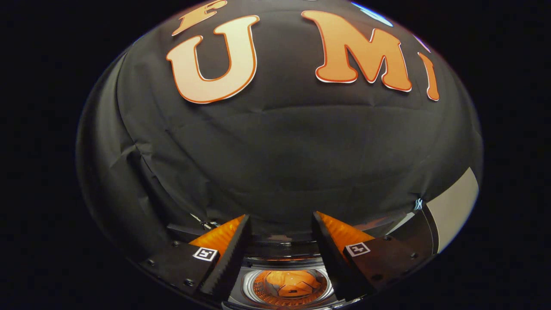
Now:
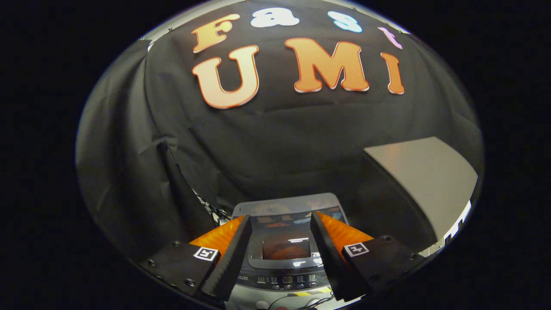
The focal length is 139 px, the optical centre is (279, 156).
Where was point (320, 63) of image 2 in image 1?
[355, 46]
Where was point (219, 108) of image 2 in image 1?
[198, 103]
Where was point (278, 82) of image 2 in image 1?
[289, 65]
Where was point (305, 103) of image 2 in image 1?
[329, 100]
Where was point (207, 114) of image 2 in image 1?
[184, 112]
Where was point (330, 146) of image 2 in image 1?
[355, 161]
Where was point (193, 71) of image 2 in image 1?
[168, 56]
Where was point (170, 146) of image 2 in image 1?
[143, 155]
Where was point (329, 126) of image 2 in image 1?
[358, 135]
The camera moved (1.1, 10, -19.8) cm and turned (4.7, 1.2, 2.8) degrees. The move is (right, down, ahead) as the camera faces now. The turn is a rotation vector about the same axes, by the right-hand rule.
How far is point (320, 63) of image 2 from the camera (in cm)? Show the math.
Match in image 1: (355, 46)
Lens distortion: too large to triangulate
Depth by eye ≈ 45.3 cm
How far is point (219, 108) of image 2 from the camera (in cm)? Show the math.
Match in image 1: (198, 103)
Lens distortion: too large to triangulate
Depth by eye ≈ 53.6 cm
